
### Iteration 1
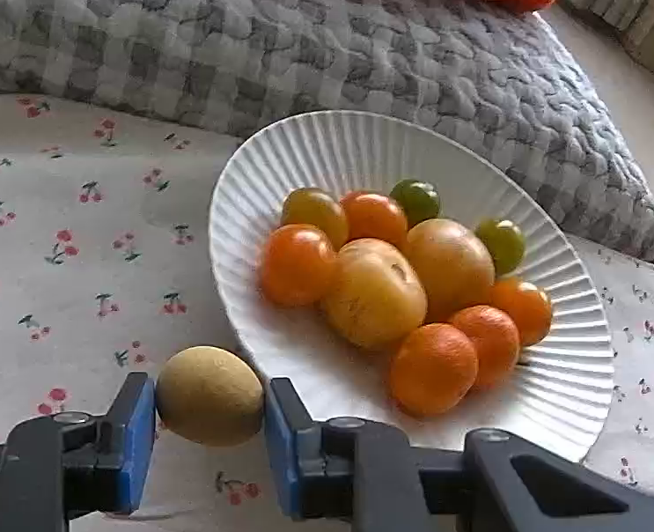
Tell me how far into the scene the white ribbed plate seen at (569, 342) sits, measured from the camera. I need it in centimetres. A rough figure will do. 32 centimeters
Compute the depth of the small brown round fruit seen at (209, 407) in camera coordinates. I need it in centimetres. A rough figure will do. 14 centimeters

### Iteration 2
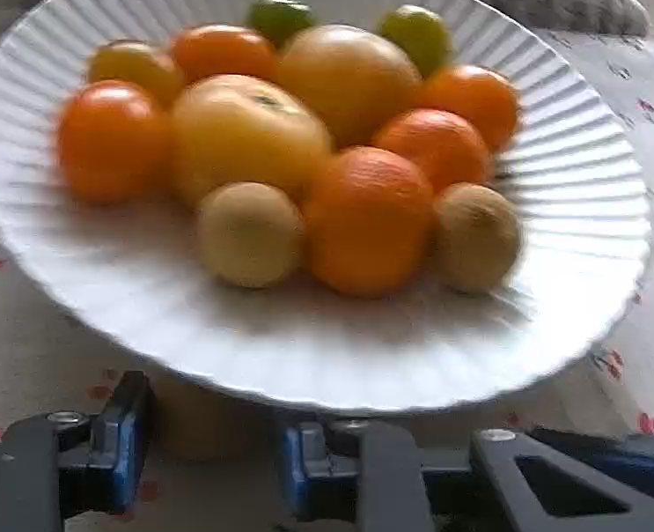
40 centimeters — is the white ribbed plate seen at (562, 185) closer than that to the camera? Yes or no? yes
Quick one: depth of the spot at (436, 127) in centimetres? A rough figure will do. 18 centimeters
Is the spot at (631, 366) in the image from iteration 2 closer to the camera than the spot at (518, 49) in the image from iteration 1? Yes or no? yes

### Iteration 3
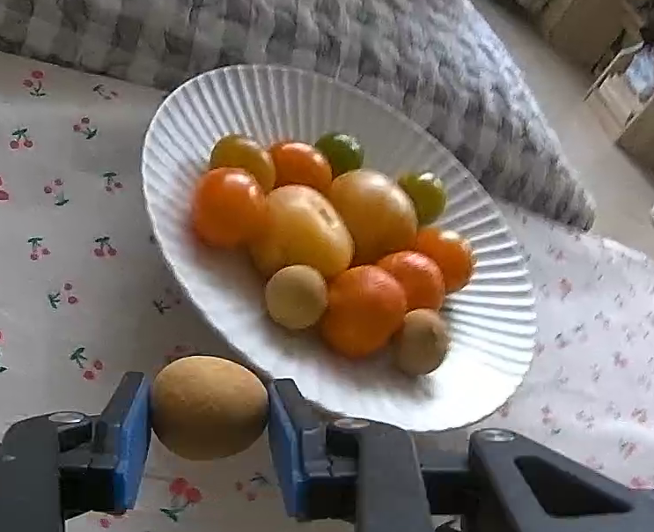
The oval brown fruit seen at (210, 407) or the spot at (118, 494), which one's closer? the spot at (118, 494)
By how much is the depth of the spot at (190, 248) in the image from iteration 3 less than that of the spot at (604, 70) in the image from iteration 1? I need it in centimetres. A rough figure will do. 166 centimeters

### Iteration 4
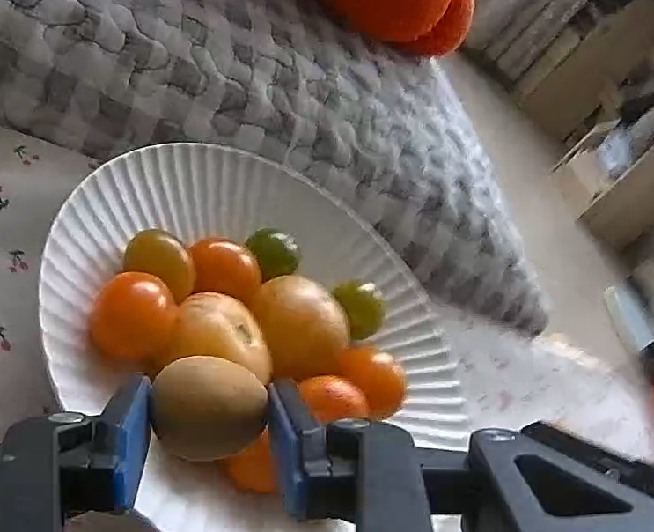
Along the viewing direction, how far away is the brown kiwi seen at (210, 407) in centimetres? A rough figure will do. 13 centimeters
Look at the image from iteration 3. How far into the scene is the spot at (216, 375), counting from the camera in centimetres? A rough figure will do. 14 centimeters
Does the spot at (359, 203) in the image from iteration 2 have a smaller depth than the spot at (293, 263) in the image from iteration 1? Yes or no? yes

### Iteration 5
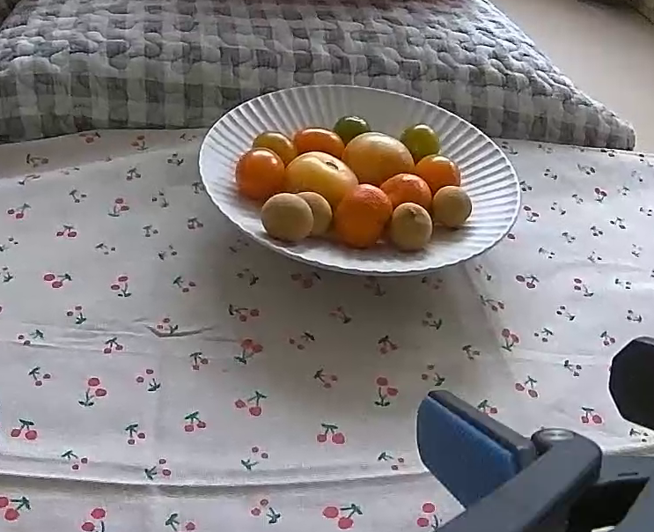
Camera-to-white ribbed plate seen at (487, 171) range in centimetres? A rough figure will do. 44 centimeters
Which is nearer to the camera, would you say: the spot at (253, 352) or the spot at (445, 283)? the spot at (253, 352)
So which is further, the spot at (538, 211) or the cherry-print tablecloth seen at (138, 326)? the spot at (538, 211)
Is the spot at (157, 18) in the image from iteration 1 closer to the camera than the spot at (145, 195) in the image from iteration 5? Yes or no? yes
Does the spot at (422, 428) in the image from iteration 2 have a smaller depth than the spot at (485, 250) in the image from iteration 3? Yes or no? yes
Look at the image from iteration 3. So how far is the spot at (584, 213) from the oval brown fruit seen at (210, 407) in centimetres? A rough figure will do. 48 centimeters
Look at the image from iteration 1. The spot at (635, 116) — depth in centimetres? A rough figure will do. 177 centimeters
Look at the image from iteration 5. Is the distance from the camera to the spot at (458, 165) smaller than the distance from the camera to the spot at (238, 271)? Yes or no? no
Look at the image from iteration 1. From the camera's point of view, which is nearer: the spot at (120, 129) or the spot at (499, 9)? the spot at (120, 129)
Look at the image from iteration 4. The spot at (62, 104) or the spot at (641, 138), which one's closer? the spot at (62, 104)
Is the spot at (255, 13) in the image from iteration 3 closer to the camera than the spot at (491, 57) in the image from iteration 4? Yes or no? yes
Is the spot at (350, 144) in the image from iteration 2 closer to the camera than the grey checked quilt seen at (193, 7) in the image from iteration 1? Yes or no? yes
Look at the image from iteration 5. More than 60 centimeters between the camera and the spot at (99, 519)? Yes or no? no
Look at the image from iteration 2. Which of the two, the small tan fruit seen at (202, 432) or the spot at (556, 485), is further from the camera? the small tan fruit seen at (202, 432)
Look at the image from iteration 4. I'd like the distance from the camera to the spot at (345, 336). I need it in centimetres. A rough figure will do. 29 centimeters
